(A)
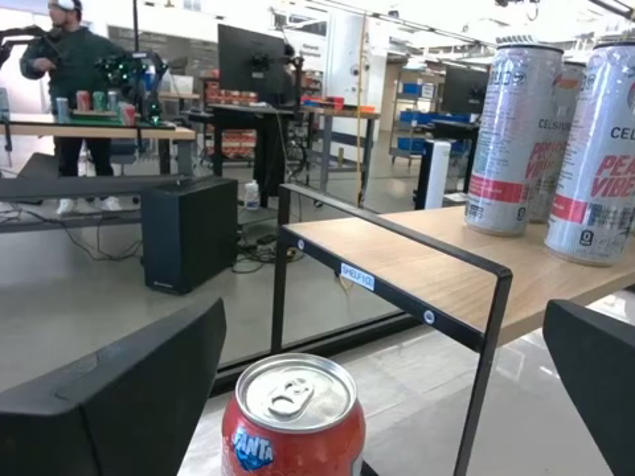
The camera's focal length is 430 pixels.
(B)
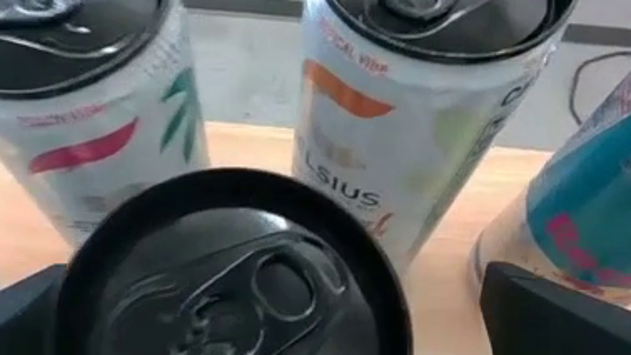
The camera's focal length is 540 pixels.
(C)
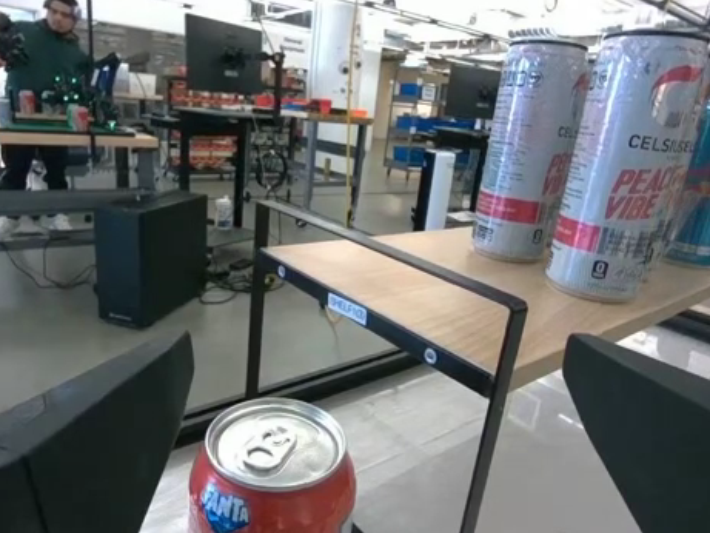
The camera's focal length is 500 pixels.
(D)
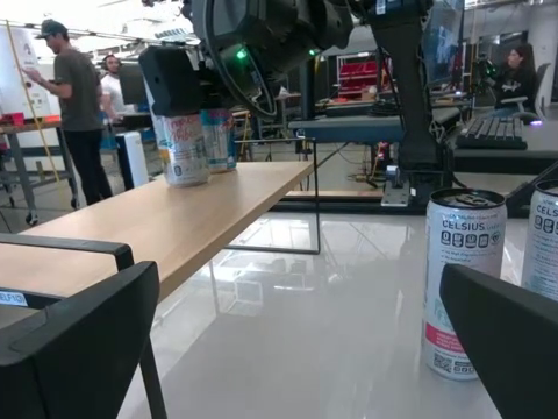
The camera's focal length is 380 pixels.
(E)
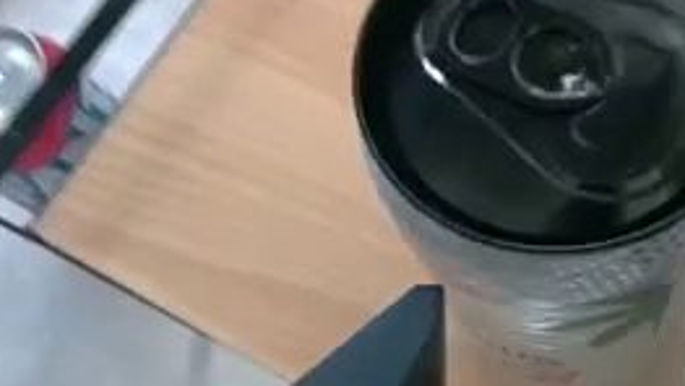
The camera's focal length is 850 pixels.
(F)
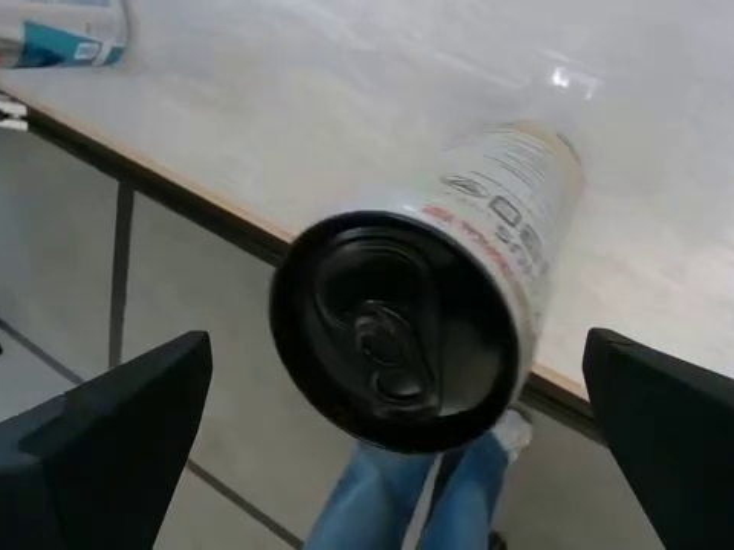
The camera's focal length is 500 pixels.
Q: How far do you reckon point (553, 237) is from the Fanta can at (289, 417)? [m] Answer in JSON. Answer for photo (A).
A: {"result_m": 0.26}
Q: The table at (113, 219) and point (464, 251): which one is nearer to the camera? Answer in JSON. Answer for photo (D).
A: {"result": "point (464, 251)"}
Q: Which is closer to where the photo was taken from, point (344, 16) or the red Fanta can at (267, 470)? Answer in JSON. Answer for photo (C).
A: {"result": "red Fanta can at (267, 470)"}
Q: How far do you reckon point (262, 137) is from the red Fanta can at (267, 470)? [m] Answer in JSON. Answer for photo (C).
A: {"result_m": 3.81}
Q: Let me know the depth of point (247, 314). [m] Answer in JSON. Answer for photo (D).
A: {"result_m": 0.46}
